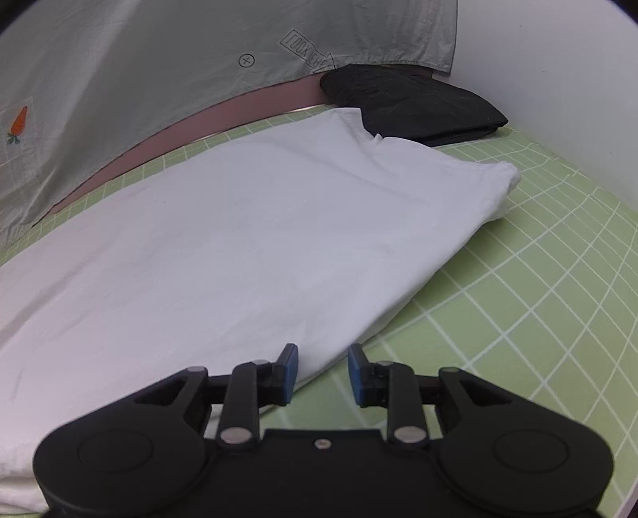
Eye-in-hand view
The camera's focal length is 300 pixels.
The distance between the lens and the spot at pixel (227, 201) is 277 mm.
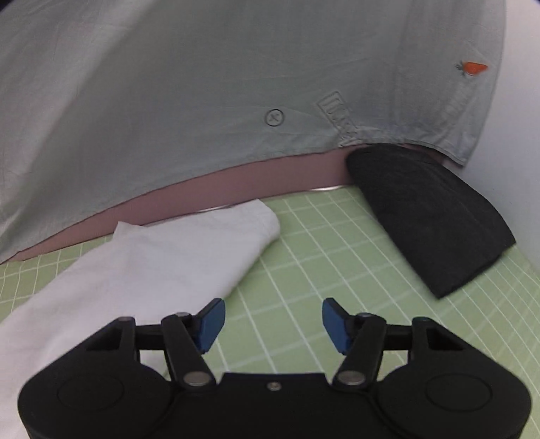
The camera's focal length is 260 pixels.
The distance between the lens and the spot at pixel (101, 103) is 237 mm.
